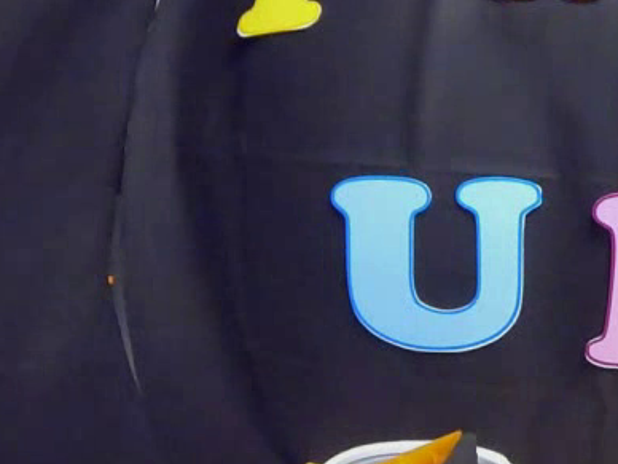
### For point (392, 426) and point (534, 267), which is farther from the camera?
point (392, 426)

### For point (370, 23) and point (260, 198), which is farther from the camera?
point (260, 198)

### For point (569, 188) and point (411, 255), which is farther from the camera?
point (411, 255)

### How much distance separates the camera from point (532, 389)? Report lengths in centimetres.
around 51.1 centimeters

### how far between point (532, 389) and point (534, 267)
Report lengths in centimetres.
around 16.5 centimeters

